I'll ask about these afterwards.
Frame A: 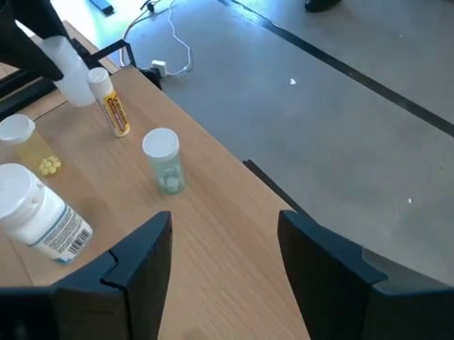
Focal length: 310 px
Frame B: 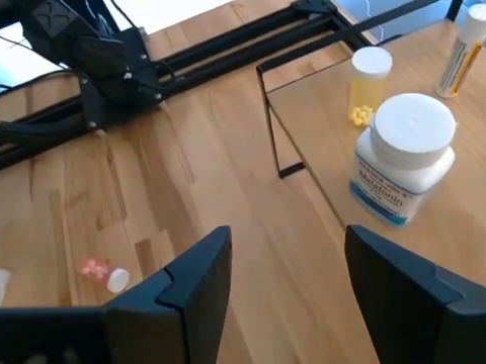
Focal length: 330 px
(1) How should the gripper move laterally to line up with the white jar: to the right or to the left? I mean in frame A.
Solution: left
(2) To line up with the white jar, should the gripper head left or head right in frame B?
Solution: right
